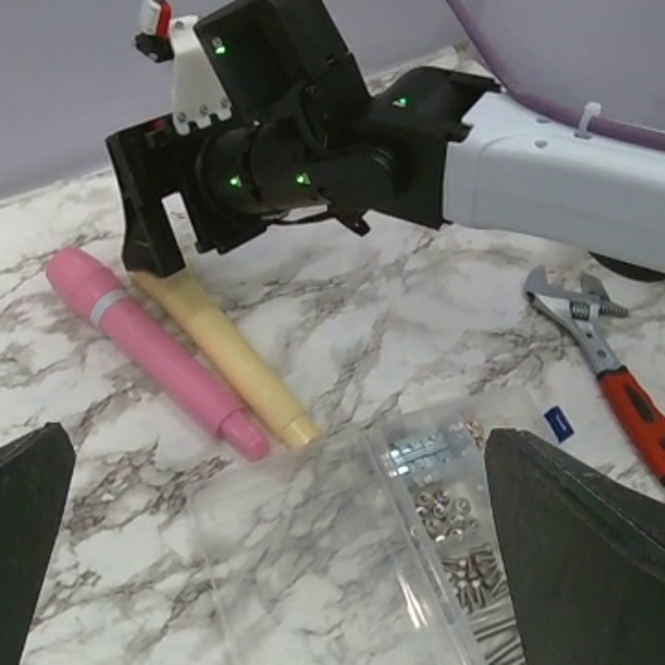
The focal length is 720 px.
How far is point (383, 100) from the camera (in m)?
0.380
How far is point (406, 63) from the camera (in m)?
0.879
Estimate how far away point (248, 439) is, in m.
0.527
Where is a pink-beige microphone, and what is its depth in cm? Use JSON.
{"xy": [85, 285], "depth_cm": 56.2}
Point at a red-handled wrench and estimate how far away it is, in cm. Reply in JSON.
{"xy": [575, 313], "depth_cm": 65.5}
